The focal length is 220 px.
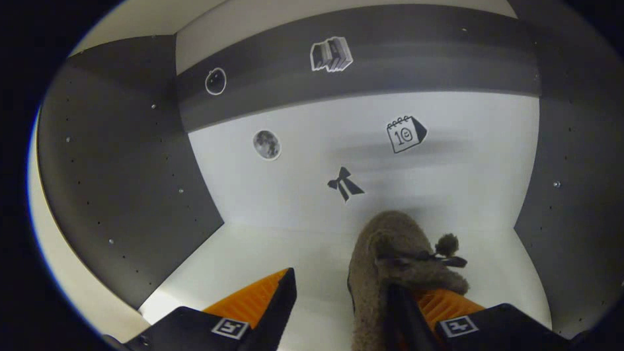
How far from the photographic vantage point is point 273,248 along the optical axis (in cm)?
27.2

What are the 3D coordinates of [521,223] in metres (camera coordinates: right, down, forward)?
(0.252, 0.064, 0.155)

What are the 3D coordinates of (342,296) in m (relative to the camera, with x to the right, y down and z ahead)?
(0.025, 0.134, 0.174)

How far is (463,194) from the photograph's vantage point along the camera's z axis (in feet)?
0.614

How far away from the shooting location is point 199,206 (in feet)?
1.100

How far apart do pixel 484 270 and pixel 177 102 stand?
497mm

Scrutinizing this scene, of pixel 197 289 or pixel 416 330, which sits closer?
pixel 416 330

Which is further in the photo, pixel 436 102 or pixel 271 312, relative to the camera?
pixel 436 102

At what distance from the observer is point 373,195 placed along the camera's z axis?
0.752 ft

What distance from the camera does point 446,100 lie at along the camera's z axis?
15.8 centimetres

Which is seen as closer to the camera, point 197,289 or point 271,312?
point 271,312

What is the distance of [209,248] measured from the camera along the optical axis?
295 millimetres

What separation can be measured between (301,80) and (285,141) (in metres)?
0.081

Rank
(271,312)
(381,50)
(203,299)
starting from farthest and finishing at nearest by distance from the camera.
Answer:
(203,299)
(381,50)
(271,312)

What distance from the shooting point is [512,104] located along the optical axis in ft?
0.414

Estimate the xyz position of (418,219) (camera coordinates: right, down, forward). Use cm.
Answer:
(12.4, 5.8, 22.1)

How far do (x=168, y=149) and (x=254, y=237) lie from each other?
21.2cm

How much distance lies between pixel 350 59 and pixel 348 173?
0.138 m

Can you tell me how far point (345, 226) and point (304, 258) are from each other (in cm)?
7.0

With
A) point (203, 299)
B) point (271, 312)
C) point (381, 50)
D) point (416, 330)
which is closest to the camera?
point (416, 330)

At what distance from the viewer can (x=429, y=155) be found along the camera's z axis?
7.35 inches

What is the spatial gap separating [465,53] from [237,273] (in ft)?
1.244

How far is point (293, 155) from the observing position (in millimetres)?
245
